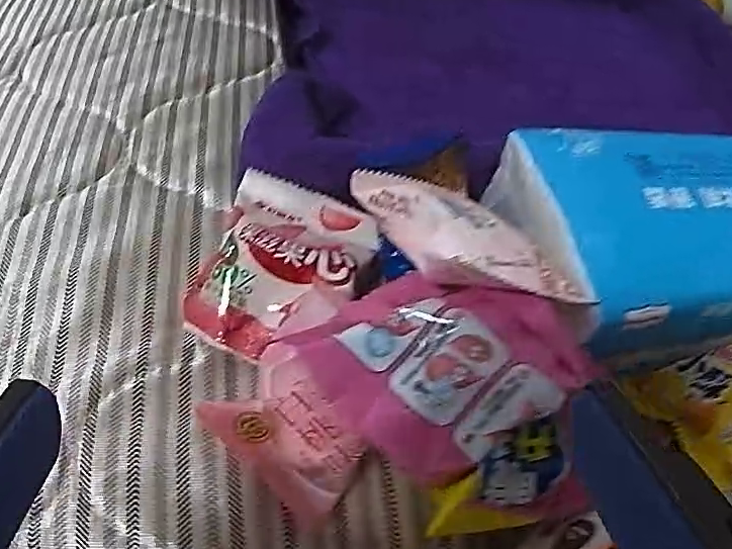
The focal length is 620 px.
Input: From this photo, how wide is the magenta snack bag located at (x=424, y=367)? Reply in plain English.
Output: The true width of the magenta snack bag located at (x=424, y=367) is 6.1 centimetres.
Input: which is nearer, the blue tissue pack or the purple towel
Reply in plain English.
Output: Weighing the blue tissue pack against the purple towel for camera distance, the nearer is the blue tissue pack.
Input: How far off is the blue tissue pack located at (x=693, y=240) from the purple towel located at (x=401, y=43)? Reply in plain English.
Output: The Euclidean distance from the purple towel located at (x=401, y=43) to the blue tissue pack located at (x=693, y=240) measures 21.1 centimetres.
